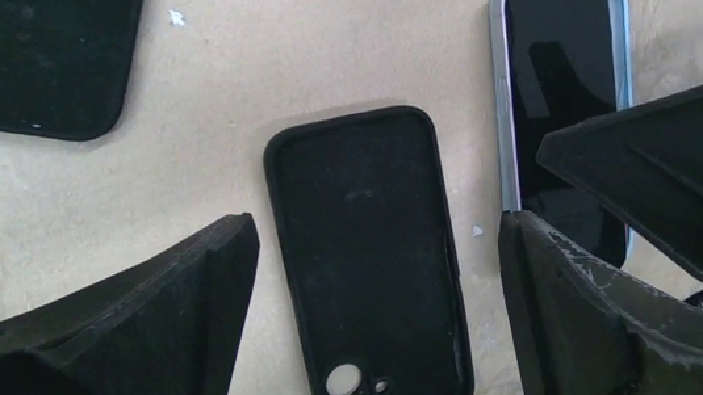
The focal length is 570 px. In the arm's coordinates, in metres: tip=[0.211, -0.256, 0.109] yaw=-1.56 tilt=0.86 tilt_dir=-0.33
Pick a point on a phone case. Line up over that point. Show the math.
Phone case: at (352, 166)
Going straight down, the gripper lands at: (305, 180)
Error right in the picture ≈ 0.020 m
Error up in the picture ≈ 0.006 m
Picture right, in the arm's axes = (cos(yaw), sin(yaw)) = (cos(-1.56), sin(-1.56)) = (0.011, -1.000)
Picture up, in the arm's axes = (-sin(yaw), cos(yaw)) = (1.000, 0.011)
Move = error right * picture right + error up * picture up = 0.020 * (0.011, -1.000) + 0.006 * (1.000, 0.011) = (0.006, -0.020) m
Goal = tip + move = (0.211, -0.256) + (0.006, -0.020) = (0.217, -0.276) m
Length of the move = sqrt(0.006^2 + (-0.020)^2) = 0.021 m
Lined up already (within 0.02 m)? 0.021 >= 0.02, so no
